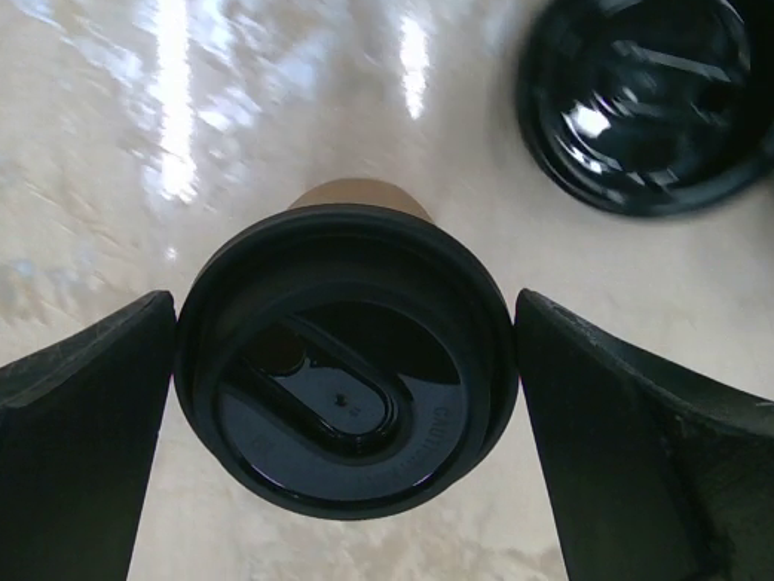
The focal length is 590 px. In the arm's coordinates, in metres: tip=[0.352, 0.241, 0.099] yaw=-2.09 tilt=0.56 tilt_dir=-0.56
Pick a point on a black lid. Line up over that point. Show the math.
Black lid: at (664, 82)
Going straight down, the gripper lands at: (346, 303)
Error right in the picture ≈ 0.109 m
Error up in the picture ≈ 0.051 m
Picture right, in the arm's axes = (cos(yaw), sin(yaw)) = (cos(-2.09), sin(-2.09)) = (-0.496, -0.868)
Picture up, in the arm's axes = (-sin(yaw), cos(yaw)) = (0.868, -0.496)
Move = error right × picture right + error up × picture up = 0.109 × (-0.496, -0.868) + 0.051 × (0.868, -0.496) = (-0.010, -0.120) m
Target = tip + move = (0.352, 0.241) + (-0.010, -0.120) = (0.342, 0.121) m
Length of the move = √((-0.010)² + (-0.120)²) = 0.120 m
Lined up already (within 0.02 m)? 0.120 ≥ 0.02, so no
